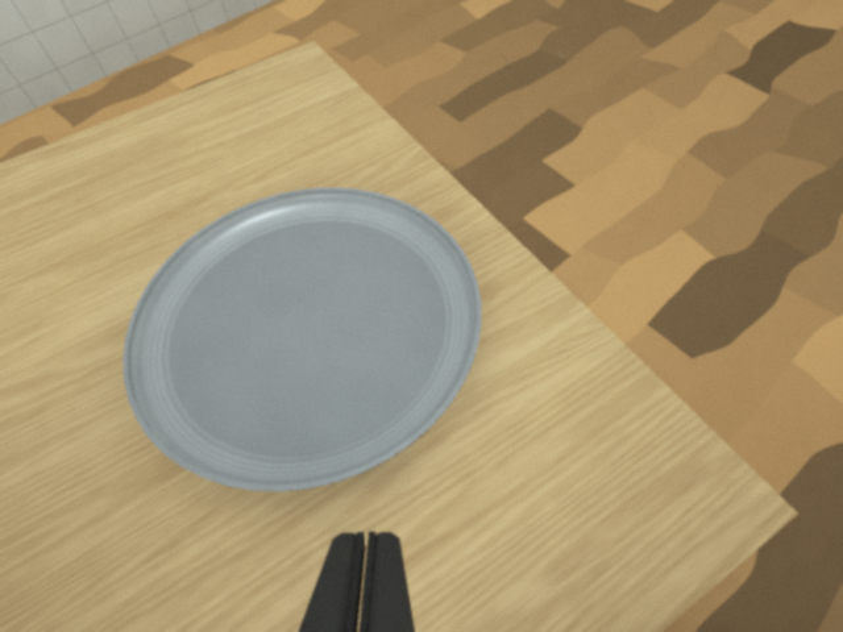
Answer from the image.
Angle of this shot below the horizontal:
56 degrees
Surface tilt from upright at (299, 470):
71 degrees
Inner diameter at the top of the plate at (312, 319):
14 cm
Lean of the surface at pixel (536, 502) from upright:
90 degrees
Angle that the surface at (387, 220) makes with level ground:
19 degrees
